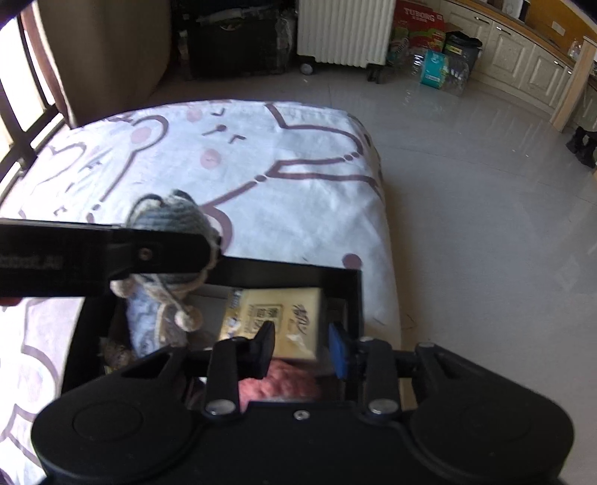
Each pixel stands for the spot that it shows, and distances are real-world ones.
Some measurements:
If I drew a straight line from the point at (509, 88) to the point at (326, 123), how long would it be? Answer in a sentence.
The real-world distance between the point at (509, 88) and the point at (326, 123) is approximately 172.2 cm.

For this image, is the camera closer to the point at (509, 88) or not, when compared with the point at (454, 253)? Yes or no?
no

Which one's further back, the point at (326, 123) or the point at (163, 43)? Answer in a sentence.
Of the point at (326, 123) and the point at (163, 43), the camera is farther from the point at (163, 43).

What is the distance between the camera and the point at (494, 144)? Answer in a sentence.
The camera is separated from the point at (494, 144) by 75.8 cm.

